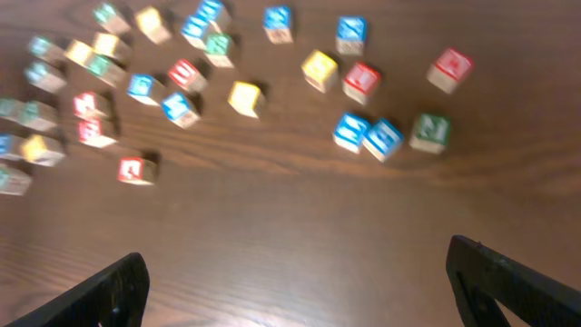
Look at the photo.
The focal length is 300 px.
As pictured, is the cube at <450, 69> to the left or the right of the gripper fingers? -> right
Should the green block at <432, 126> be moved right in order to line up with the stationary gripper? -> no
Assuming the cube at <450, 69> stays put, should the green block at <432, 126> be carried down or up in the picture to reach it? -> up
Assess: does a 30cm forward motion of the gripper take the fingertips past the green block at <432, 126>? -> yes
